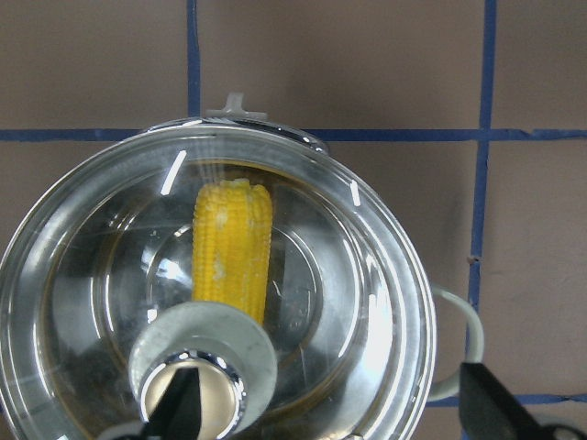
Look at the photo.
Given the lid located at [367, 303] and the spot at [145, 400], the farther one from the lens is the lid located at [367, 303].
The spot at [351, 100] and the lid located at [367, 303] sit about one hundred seventy-four millimetres from each other.
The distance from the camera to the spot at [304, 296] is three hundred thirty-nine millimetres.
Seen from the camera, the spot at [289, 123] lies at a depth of three hundred sixty-four millimetres.
